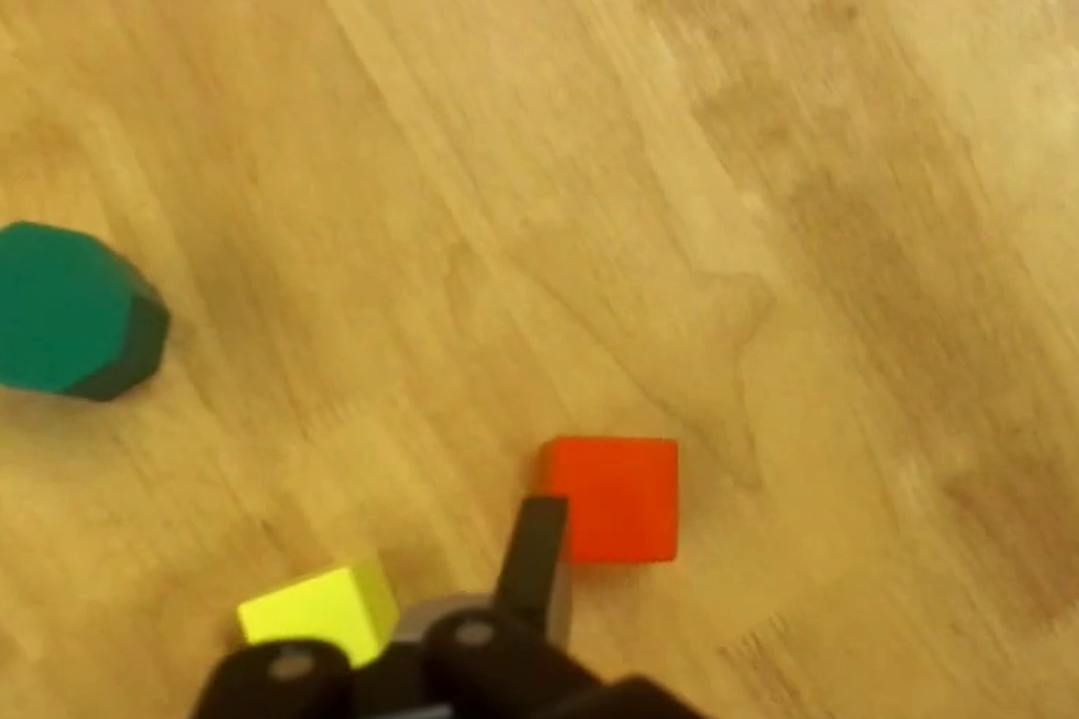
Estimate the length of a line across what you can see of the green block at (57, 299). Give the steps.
True size: about 3.7 cm
Endpoints: (39, 392), (72, 230)
Size in the image = sqrt((72 - 39)^2 + (392 - 230)^2) = 165 px
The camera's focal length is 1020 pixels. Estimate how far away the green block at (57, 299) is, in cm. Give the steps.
Distance from the camera = focal length * true size / size in the image = 1020 * 3.7 / 165 = 22.9 cm
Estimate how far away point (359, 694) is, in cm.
11.1
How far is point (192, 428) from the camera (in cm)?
27.0
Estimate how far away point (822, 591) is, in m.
0.304
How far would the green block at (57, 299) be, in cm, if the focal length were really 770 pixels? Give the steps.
Distance from the camera = focal length * true size / size in the image = 770 * 3.7 / 165 = 17.3 cm
